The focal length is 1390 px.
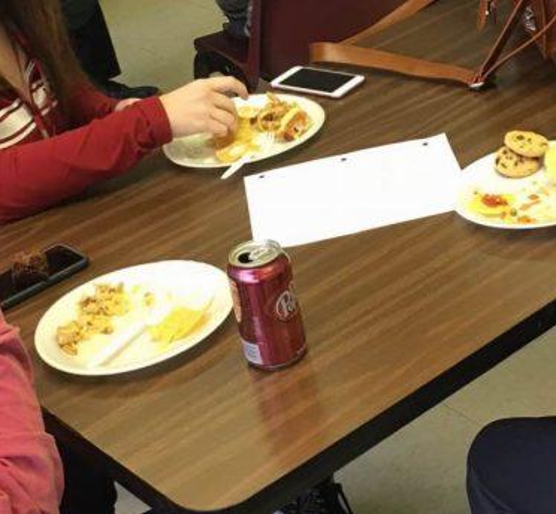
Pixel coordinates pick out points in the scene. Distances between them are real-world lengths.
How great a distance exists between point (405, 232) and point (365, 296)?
0.46 ft

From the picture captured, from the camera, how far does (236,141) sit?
1.96 m

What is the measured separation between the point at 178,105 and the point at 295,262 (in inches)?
15.5

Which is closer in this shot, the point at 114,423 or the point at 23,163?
the point at 114,423

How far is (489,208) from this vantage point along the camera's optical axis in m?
1.63

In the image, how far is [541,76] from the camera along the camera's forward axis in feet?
6.42

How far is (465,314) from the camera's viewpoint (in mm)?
1467

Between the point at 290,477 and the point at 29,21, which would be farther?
the point at 29,21

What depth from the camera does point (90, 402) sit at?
1.47 metres

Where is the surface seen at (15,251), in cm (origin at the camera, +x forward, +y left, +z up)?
(183, 34, 1)

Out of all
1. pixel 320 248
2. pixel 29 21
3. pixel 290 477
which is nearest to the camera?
pixel 290 477

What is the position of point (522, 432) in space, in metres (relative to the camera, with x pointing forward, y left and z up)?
(1.61, -0.28, -0.20)

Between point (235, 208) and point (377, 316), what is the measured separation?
0.36 meters

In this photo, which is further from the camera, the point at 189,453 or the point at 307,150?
the point at 307,150

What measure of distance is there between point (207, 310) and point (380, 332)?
0.69 feet

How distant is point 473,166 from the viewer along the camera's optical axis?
1.73 m

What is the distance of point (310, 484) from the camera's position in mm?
1330

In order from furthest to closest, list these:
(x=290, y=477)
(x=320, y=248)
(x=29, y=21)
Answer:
1. (x=29, y=21)
2. (x=320, y=248)
3. (x=290, y=477)

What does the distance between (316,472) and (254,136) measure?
74 centimetres

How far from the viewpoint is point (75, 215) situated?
188 centimetres

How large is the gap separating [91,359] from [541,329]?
484mm

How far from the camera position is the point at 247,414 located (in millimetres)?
1396

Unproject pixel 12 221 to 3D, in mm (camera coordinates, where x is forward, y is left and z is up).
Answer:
(1913, 361, 49)
